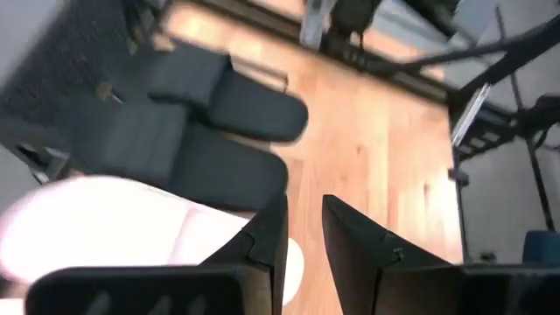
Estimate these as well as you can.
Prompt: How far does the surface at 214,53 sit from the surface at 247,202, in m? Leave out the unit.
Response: 0.181

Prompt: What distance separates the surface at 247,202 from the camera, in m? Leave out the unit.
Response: 0.304

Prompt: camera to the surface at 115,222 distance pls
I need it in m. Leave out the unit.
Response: 0.237

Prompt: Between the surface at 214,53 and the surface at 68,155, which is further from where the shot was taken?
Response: surface at 214,53

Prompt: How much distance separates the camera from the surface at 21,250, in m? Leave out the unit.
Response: 0.220

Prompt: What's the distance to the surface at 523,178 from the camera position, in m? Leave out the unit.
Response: 2.117

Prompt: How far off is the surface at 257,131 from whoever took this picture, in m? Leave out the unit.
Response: 0.345

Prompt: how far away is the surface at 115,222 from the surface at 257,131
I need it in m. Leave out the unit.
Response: 0.178

